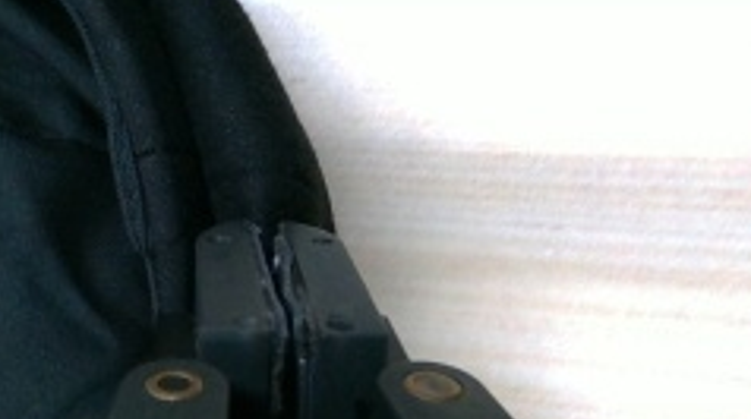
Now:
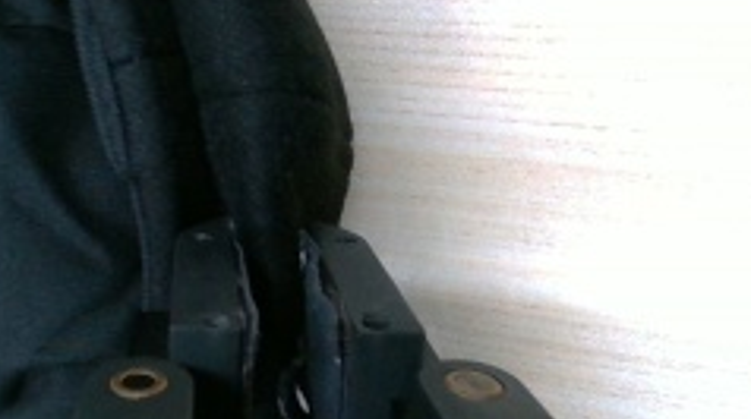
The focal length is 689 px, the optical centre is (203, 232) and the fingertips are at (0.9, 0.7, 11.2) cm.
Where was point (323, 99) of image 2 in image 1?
[310, 185]
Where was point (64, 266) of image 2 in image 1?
[76, 345]
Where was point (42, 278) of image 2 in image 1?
[55, 356]
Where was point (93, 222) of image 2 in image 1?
[104, 306]
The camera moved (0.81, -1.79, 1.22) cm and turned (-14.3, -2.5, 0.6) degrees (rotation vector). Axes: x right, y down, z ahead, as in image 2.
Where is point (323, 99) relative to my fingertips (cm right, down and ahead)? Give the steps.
In image 1: (310, 185)
Lens distortion: small
Without the rotation = (310, 185) rotated by (14.3, 2.5, -0.6) degrees = (346, 3)
Parallax in y = 3 - 99 = -96 px
Pixels from centre = 3 - 232 = -229 px
Depth = (focal length * move down - pixels from centre * move ahead) / parallax = (689 * (-1.79) - (-229) * 1.22) / (-96) = (-1233.31 - (-279.38)) / (-96) = -953.93 / (-96) = 9.9 cm
Right of the camera = (x - centre x) * depth / focal length = (323 - 203) * 9.9 / 689 = 1.7 cm
Down from the camera = (y - centre y) * depth / focal length = (99 - 232) * 9.9 / 689 = -1.9 cm
Offset = (right, down, depth) - fingertips = (1.7, -1.9, 9.9) - (0.9, 0.7, 11.2) = (0.8, -2.6, -1.3) cm
Between the fingers? no
